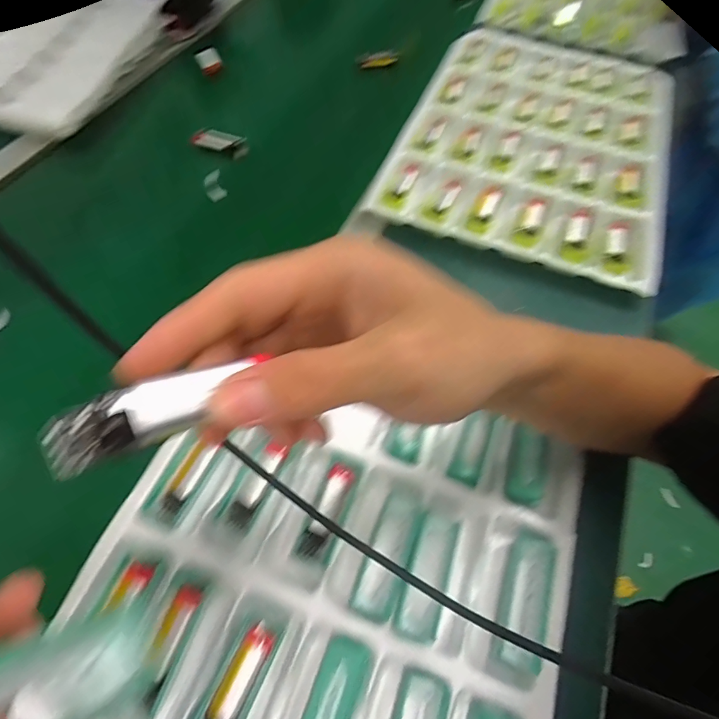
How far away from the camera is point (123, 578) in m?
0.296

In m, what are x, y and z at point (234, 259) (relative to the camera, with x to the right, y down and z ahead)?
(-0.181, -0.145, 0.634)

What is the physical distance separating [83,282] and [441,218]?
516 mm

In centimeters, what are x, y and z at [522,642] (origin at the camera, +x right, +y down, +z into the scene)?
(8.8, 15.2, 23.4)

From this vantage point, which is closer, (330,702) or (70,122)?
(330,702)

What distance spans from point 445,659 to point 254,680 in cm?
12.2

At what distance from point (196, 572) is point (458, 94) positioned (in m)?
0.621

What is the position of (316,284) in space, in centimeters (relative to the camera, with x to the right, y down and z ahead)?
(-1.4, -2.5, 14.6)

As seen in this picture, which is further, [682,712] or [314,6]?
[314,6]

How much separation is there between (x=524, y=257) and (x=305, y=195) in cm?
28.3

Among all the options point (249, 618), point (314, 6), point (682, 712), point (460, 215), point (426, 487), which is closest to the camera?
point (682, 712)

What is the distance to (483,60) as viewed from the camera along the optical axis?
25.30 inches

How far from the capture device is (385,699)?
0.281 metres

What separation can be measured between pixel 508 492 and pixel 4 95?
745mm

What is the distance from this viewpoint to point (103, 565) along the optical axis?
0.298 meters

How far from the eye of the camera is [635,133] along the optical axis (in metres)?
0.518

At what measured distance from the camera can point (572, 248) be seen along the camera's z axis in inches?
18.05

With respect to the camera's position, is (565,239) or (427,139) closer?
(565,239)

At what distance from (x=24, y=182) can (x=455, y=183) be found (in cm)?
56.4

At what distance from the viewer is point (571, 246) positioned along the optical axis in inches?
18.22

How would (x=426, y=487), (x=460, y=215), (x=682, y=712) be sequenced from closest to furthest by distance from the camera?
(x=682, y=712)
(x=426, y=487)
(x=460, y=215)

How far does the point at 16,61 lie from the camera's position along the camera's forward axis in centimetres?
57.8

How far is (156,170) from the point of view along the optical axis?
1.997ft
